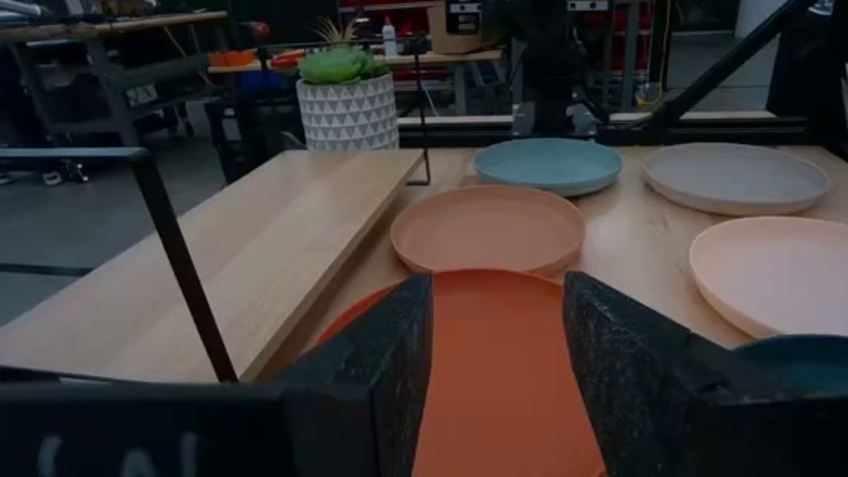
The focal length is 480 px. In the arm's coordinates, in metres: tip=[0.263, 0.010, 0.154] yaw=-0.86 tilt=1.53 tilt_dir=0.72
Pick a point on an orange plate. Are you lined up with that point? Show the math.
Orange plate: at (495, 373)
Spot straight below the gripper: below the picture
Error right in the picture: about 0.004 m
Error up in the picture: about 0.151 m
Picture right, in the arm's axes = (cos(yaw), sin(yaw)) = (cos(-0.86), sin(-0.86)) = (0.652, -0.758)
Picture up, in the arm's axes = (-sin(yaw), cos(yaw)) = (0.758, 0.652)
Move = error right * picture right + error up * picture up = 0.004 * (0.652, -0.758) + 0.151 * (0.758, 0.652) = (0.117, 0.095) m
Target = tip + move = (0.263, 0.010) + (0.117, 0.095) = (0.380, 0.105) m
Distance to move = sqrt(0.117^2 + 0.095^2) = 0.151 m
Lined up (within 0.02 m)? 0.151 >= 0.02, so no
